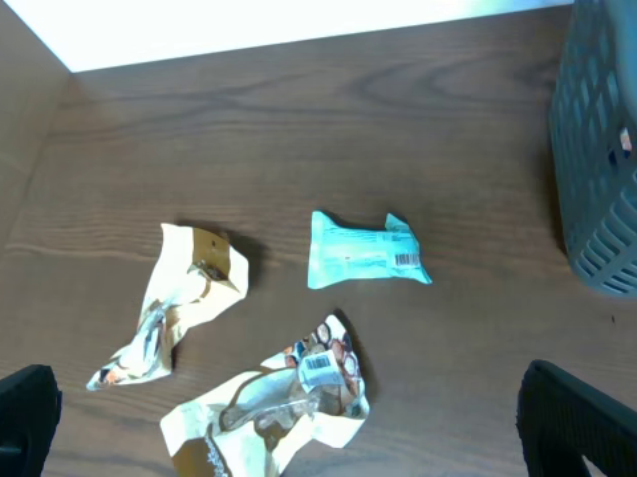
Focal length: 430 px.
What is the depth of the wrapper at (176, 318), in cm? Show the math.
True span: about 17.9 cm
Edges: (147, 381), (215, 234)
Span in pixels = sqrt((215 - 147)^2 + (381 - 234)^2) = 162 px
Distance = focal length * true span / span in pixels = 430 * 17.9 / 162 = 47.5 cm
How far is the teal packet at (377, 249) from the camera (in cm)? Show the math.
True span: about 11.0 cm
Edges: (311, 249), (418, 249)
Span in pixels = 418 - 311 = 107 px
Distance = focal length * true span / span in pixels = 430 * 11.0 / 107 = 44.2 cm
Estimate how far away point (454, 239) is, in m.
0.454
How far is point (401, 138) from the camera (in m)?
0.520
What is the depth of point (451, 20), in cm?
56.4
